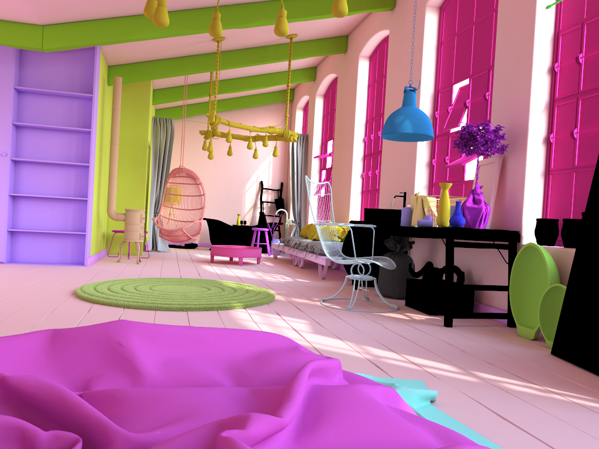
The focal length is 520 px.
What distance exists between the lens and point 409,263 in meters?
5.42

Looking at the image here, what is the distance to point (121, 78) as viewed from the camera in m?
7.86

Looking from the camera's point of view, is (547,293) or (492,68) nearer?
(547,293)

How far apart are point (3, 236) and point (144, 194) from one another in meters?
2.85

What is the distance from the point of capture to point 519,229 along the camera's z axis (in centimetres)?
443

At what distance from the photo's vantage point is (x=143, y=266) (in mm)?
7604

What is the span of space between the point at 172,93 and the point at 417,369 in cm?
890

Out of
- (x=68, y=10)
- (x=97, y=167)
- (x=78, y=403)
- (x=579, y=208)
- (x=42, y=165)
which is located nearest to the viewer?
(x=78, y=403)

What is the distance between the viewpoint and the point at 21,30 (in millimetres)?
6092

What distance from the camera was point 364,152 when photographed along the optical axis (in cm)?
865

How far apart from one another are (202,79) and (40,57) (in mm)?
3619

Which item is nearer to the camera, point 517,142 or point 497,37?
point 517,142

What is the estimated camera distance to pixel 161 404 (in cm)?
103

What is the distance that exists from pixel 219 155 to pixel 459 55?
7924mm

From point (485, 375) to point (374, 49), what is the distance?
22.1 feet

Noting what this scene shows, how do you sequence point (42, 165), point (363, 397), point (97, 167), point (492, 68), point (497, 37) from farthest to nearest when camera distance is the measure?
point (97, 167) → point (42, 165) → point (492, 68) → point (497, 37) → point (363, 397)

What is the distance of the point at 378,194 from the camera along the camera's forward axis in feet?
26.3

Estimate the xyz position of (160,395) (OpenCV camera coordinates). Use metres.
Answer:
(-0.29, 0.34, 1.08)

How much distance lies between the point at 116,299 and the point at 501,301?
132 inches

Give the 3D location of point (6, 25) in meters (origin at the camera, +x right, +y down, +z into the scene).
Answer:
(-3.42, -2.39, 6.05)

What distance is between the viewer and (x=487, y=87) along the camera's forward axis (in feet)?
17.6

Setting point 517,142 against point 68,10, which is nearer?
point 517,142

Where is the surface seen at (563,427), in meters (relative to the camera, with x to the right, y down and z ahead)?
(1.10, 0.82, 2.15)
